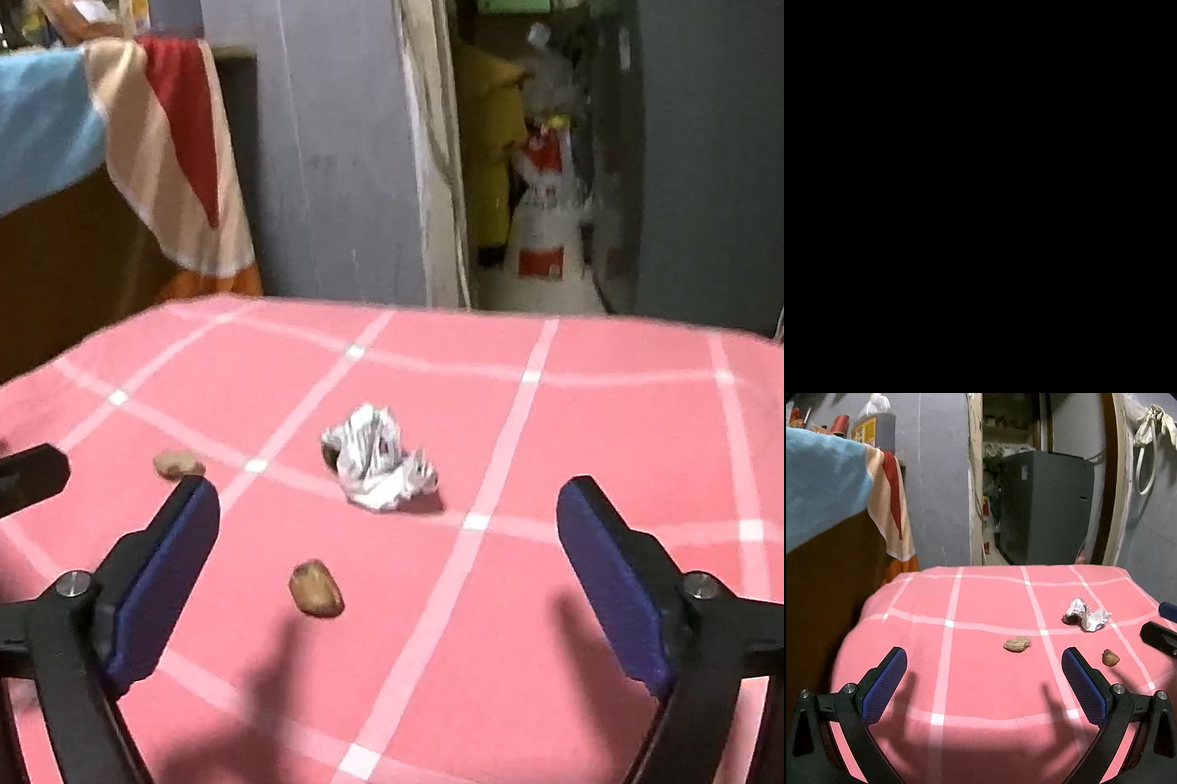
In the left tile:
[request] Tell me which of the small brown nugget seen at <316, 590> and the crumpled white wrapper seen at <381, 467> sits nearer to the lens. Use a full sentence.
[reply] The small brown nugget seen at <316, 590> and the crumpled white wrapper seen at <381, 467> differ in depth, and the closer of them is the small brown nugget.
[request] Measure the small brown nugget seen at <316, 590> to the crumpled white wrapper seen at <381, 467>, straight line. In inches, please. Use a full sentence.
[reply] As the crow flies, the small brown nugget seen at <316, 590> to the crumpled white wrapper seen at <381, 467> is 2.6 in.
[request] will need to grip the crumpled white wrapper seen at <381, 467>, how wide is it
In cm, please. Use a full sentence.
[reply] The width across the crumpled white wrapper seen at <381, 467> works out to 4.4 cm.
